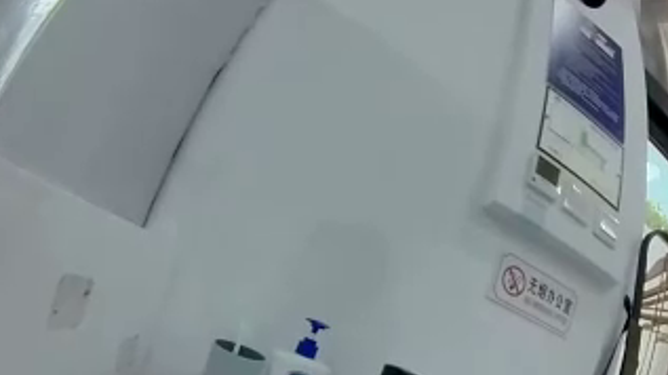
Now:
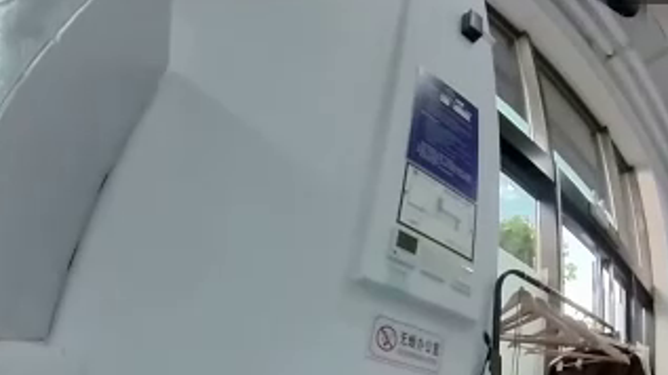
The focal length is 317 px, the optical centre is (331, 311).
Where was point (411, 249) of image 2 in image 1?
[553, 180]
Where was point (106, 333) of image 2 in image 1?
[205, 229]
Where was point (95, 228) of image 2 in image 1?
[205, 124]
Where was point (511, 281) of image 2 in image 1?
[657, 243]
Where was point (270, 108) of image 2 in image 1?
[395, 20]
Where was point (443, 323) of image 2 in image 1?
[579, 277]
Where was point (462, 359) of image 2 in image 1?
[595, 324]
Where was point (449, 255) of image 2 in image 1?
[593, 197]
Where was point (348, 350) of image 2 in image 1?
[469, 286]
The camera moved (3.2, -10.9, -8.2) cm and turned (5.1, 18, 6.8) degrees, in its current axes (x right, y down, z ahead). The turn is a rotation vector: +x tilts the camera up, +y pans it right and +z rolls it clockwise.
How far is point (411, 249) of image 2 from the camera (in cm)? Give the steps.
In image 1: (553, 180)
Lens distortion: too large to triangulate
Depth: about 83.2 cm
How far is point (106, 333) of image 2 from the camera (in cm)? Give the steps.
In image 1: (205, 229)
Lens distortion: too large to triangulate
Depth: about 53.6 cm
